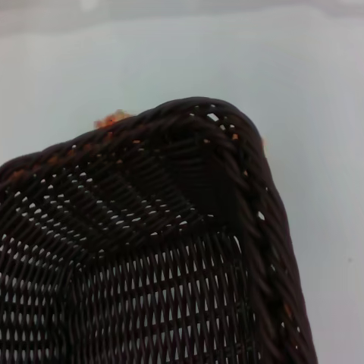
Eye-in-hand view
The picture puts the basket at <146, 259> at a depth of 37.1 cm.
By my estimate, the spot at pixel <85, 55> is 47.6 cm from the camera.
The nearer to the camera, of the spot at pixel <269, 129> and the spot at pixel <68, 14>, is the spot at pixel <269, 129>.
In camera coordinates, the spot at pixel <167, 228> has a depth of 37.4 cm.
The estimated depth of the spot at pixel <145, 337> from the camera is 34.1 cm.
